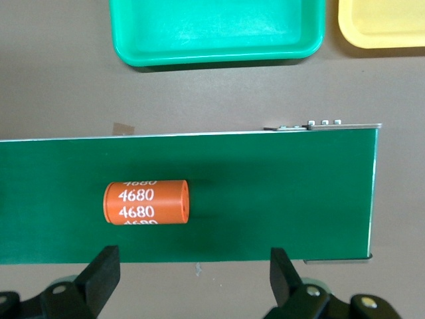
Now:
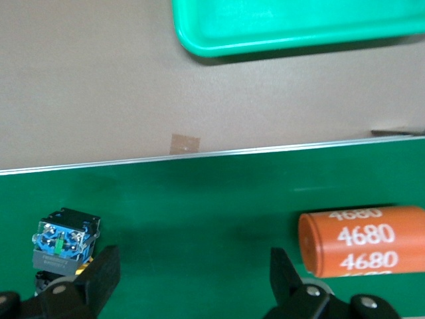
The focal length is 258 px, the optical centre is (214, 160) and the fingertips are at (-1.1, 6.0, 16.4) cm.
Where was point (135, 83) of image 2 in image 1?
[86, 82]
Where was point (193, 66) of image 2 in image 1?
[130, 72]
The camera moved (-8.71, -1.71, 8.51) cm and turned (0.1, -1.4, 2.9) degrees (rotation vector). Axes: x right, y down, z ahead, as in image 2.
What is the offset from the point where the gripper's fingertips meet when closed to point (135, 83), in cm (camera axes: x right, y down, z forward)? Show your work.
Match in image 1: (86, 82)
Lens distortion: small
With the camera's turn undone = (86, 82) rotated by (-0.1, 1.4, -2.9) degrees = (90, 90)
Parallax in x = 90 - 135 = -45 px
Pixels from centre = 90 - 214 = -124 px
Depth = (focal length · move right - pixels from centre · move ahead) / parallax = (258 · (-8.71) - (-124) · 8.51) / (-45) = (-2247.18 - (-1055.24)) / (-45) = -1191.94 / (-45) = 26.5 cm
Right of the camera = (x - centre x) · depth / focal length = (135 - 214) · 26.5 / 258 = -8.1 cm
Down from the camera = (y - centre y) · depth / focal length = (83 - 160) · 26.5 / 258 = -7.9 cm
From the fingertips = (right, down, depth) - fingertips = (-8.1, -7.9, 26.5) - (-1.1, 6.0, 16.4) = (-7.0, -13.9, 10.1) cm
Is that point where the fingertips would close? no
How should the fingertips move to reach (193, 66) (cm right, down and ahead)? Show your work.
Match in image 1: (130, 72)
Lens distortion: small
With the camera's turn undone = (130, 72) rotated by (-0.1, 1.4, -2.9) degrees = (133, 77)
Parallax in x = 133 - 193 = -60 px
Pixels from centre = 133 - 214 = -81 px
Depth = (focal length · move right - pixels from centre · move ahead) / parallax = (258 · (-8.71) - (-81) · 8.51) / (-60) = (-2247.18 - (-689.31)) / (-60) = -1557.87 / (-60) = 26.0 cm
Right of the camera = (x - centre x) · depth / focal length = (193 - 214) · 26.0 / 258 = -2.1 cm
Down from the camera = (y - centre y) · depth / focal length = (66 - 160) · 26.0 / 258 = -9.5 cm
From the fingertips = (right, down, depth) - fingertips = (-2.1, -9.5, 26.0) - (-1.1, 6.0, 16.4) = (-1.0, -15.5, 9.6) cm
Is that point where the fingertips would close? no
